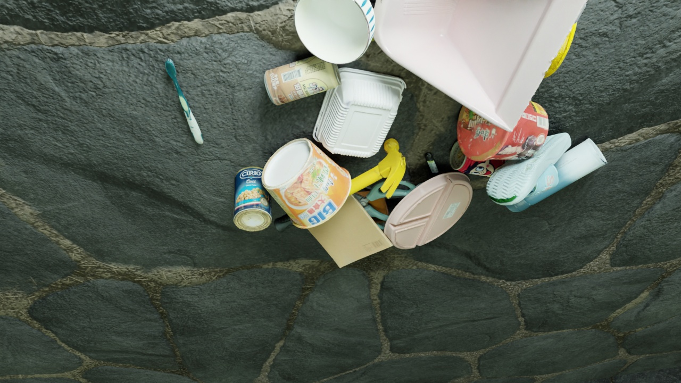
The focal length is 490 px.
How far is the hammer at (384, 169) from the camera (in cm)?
96.6
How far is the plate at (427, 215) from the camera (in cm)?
108.4
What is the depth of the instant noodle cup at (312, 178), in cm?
93.0
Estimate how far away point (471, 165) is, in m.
0.95
